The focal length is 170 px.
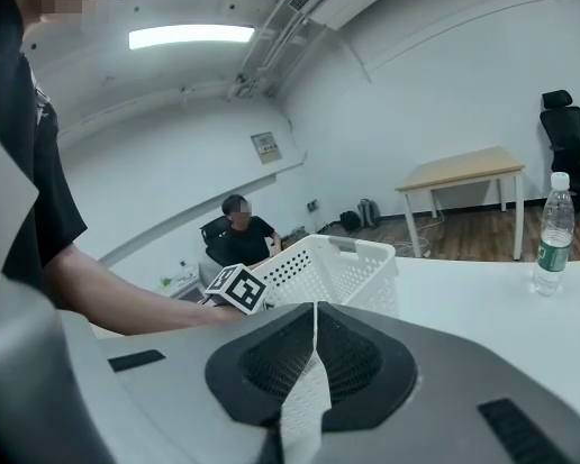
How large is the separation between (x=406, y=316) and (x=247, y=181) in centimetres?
282.6

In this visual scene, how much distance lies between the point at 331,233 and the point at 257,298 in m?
3.026

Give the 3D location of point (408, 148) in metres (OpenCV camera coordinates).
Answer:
(1.519, -1.082, 1.736)

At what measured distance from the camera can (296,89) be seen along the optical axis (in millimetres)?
2508

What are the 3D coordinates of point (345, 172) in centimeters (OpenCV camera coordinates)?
(93.4, -101.7, 268.3)

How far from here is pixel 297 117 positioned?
9.301ft

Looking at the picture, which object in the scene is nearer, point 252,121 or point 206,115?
point 206,115

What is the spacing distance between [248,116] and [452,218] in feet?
11.853

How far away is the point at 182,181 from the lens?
2276mm

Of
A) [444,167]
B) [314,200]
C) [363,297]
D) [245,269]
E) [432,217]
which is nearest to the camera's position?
[363,297]

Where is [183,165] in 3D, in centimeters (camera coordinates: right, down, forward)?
(-159.9, -94.9, 226.7)

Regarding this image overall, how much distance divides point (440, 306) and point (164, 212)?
2.861 m

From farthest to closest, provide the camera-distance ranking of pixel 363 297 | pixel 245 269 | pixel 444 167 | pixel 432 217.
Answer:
pixel 432 217
pixel 444 167
pixel 245 269
pixel 363 297

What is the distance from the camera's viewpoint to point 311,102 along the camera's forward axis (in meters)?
2.446

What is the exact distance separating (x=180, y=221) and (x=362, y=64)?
336.7 cm

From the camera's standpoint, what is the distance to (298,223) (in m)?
3.258

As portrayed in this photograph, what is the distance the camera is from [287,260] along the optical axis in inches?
16.17

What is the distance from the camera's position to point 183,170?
2.272m

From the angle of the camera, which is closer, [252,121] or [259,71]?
[259,71]

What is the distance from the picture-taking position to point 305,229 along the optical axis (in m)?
3.295

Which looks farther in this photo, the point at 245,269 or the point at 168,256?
the point at 168,256

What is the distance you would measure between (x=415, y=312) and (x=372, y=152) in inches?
96.94

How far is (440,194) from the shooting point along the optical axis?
1.677m
